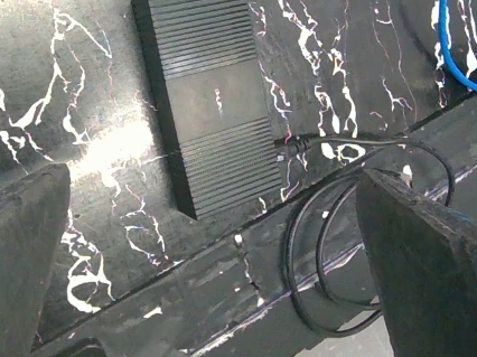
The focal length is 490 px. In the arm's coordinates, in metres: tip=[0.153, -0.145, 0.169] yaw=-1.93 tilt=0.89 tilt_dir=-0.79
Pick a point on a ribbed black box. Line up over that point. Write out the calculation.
Ribbed black box: at (206, 93)
Where the gripper would land: (91, 126)
Offset right in the picture ≈ 0.065 m
Offset up in the picture ≈ 0.020 m
Picture right, in the arm's axes = (cos(yaw), sin(yaw)) = (cos(-1.93), sin(-1.93)) = (-0.352, -0.936)
Picture up, in the arm's axes = (-sin(yaw), cos(yaw)) = (0.936, -0.352)
Move = offset right × picture right + offset up × picture up = 0.065 × (-0.352, -0.936) + 0.020 × (0.936, -0.352) = (-0.004, -0.068) m
Goal = tip + move = (0.153, -0.145) + (-0.004, -0.068) = (0.149, -0.213) m
Length of the move = √((-0.004)² + (-0.068)²) = 0.068 m
Lined up before moving (within 0.02 m)? 0.068 ≥ 0.02, so no
